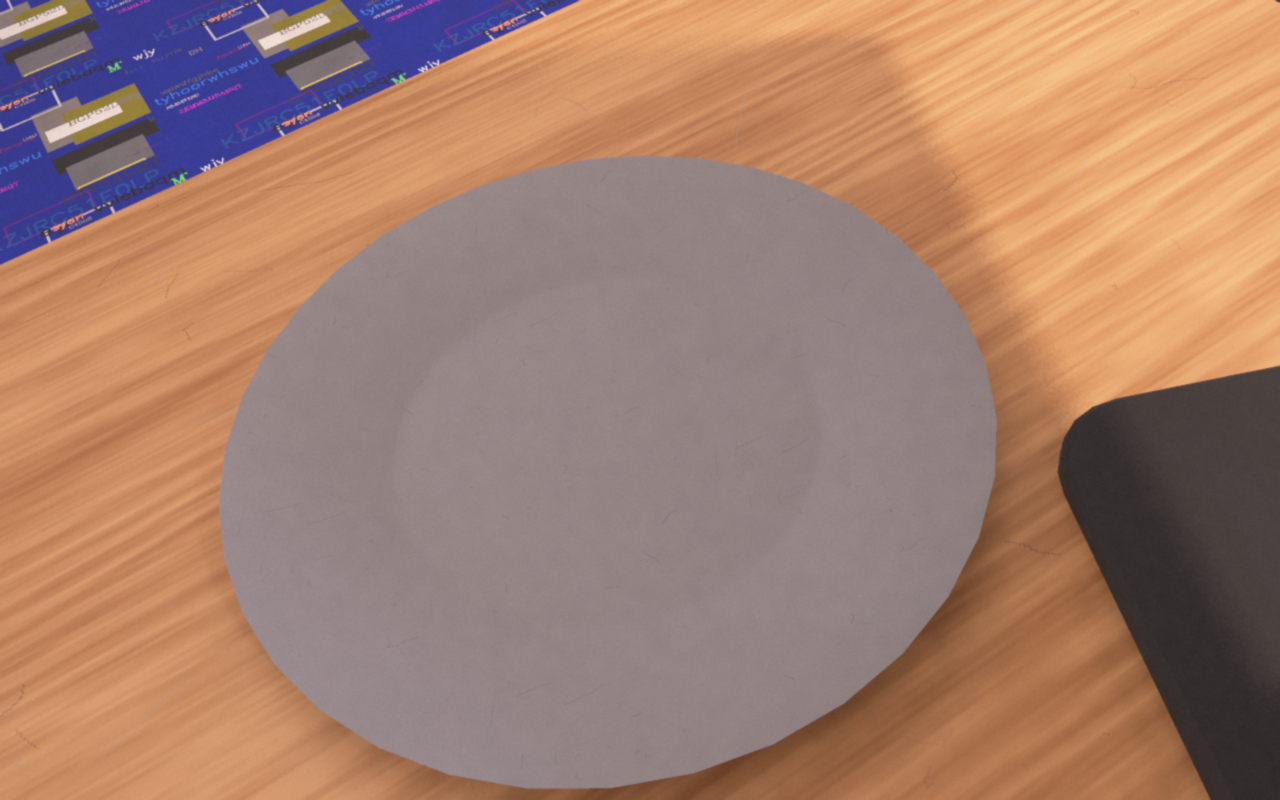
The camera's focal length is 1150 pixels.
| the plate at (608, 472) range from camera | 0.359 m |
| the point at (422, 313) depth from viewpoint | 0.405 m |
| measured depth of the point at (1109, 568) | 0.315 m |
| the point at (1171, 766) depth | 0.288 m |
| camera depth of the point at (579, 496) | 0.355 m |
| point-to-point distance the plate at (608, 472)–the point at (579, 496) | 0.012 m |
